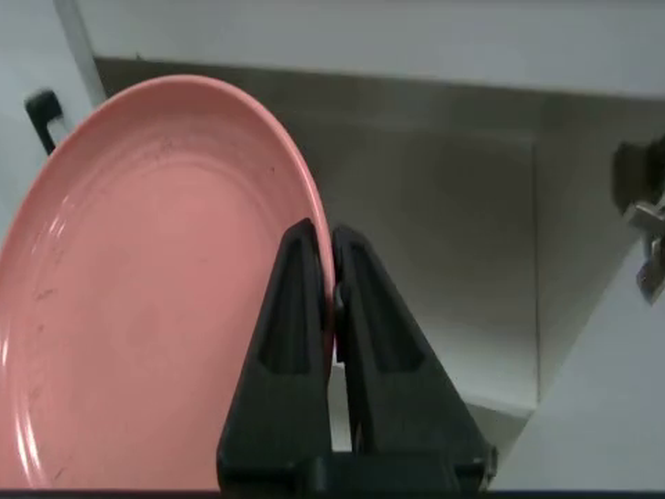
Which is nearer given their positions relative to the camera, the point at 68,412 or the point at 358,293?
the point at 358,293

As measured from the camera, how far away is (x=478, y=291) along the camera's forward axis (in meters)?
0.487

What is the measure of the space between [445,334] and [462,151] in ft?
1.020

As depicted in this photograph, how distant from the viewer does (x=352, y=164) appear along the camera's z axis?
657 mm

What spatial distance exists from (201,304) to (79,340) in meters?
0.056

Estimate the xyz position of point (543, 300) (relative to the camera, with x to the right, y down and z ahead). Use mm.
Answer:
(206, 50, 464)

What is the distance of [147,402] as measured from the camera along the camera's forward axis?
0.145 metres

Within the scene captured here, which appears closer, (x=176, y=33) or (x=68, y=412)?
(x=68, y=412)

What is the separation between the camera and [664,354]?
0.254m

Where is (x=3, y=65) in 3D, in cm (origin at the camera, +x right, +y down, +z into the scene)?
(-23.1, -12.9, 29.7)

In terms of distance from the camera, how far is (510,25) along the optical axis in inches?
7.81

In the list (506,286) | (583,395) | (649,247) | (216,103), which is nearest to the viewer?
(216,103)

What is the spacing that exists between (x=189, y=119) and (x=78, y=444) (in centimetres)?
11.9

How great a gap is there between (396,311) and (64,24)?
11.03 inches

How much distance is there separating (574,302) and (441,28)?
27.8 cm

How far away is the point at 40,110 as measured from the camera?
0.986 ft

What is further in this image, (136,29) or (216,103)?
(136,29)

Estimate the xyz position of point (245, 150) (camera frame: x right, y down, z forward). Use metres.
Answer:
(-0.027, -0.030, 0.138)

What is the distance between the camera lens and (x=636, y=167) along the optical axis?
28.7cm

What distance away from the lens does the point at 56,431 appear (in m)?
0.155

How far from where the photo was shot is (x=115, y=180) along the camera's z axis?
162 millimetres

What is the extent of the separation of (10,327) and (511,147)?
64.0 centimetres

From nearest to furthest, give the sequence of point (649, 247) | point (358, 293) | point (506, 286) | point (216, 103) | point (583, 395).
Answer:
point (358, 293)
point (216, 103)
point (649, 247)
point (583, 395)
point (506, 286)
